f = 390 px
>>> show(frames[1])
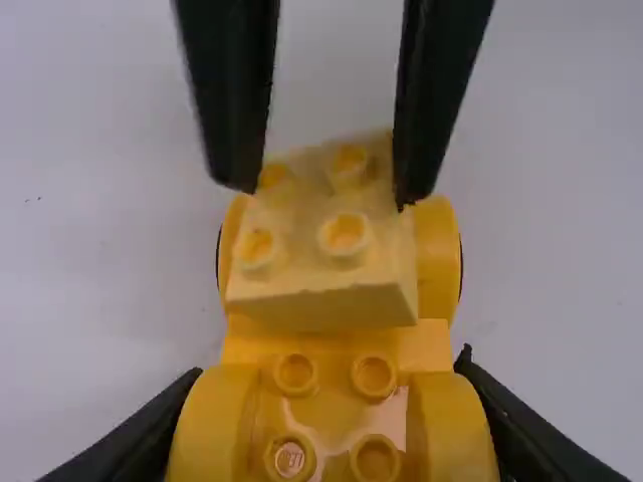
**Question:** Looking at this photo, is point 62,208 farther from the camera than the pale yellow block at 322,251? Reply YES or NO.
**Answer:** YES

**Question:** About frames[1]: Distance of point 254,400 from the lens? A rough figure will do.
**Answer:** Maybe 3 inches.

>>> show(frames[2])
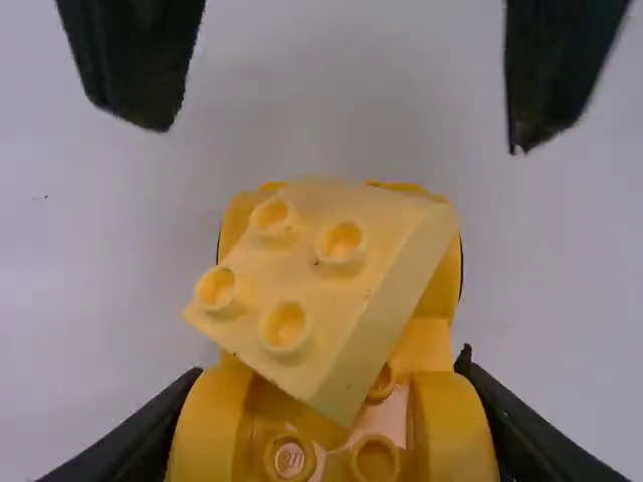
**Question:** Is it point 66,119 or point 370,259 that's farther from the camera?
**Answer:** Point 66,119 is farther.

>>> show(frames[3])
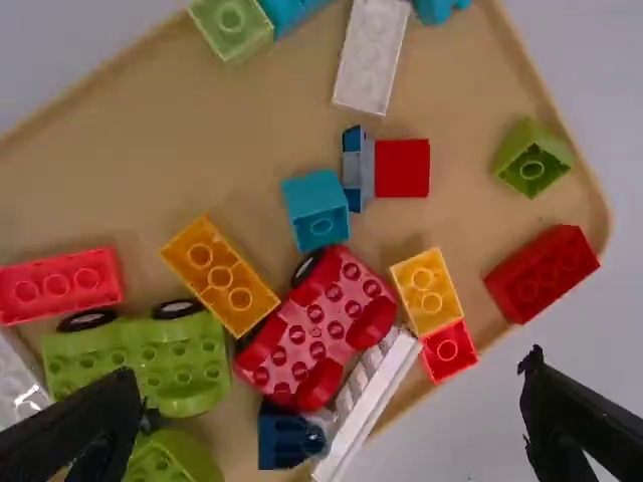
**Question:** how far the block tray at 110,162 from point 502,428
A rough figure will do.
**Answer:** roughly 12 inches

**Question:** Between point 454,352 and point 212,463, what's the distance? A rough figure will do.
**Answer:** It comes to 6 inches.

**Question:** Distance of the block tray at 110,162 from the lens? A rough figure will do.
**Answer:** Maybe 9 inches.

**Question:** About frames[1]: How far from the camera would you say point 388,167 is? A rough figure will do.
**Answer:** 3 inches, roughly.

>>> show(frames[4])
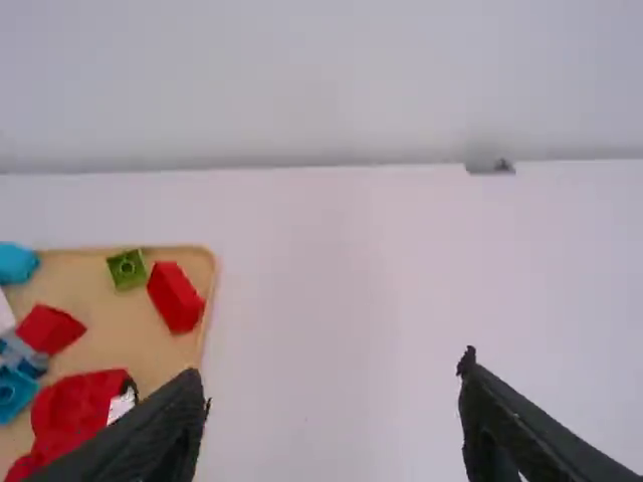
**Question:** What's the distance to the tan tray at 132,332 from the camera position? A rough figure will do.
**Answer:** I'd say 13 inches.

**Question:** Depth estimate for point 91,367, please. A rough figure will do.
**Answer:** About 13 inches.

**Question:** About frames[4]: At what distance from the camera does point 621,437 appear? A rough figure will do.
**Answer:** Its depth is about 11 inches.

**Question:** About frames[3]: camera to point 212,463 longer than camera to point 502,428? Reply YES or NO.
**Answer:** NO

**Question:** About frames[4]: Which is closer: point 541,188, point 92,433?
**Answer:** Point 92,433, by the look of it.

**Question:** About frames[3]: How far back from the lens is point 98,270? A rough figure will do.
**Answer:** Roughly 8 inches.

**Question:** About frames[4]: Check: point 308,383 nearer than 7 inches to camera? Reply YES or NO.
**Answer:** NO

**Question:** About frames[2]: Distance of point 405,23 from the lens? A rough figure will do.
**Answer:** About 8 inches.

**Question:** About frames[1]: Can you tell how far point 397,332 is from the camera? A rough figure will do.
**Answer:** 3 inches, roughly.

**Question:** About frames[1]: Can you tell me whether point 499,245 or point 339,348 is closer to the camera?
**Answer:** Point 339,348.

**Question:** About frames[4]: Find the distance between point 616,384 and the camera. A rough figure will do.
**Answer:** It's about 12 inches away.

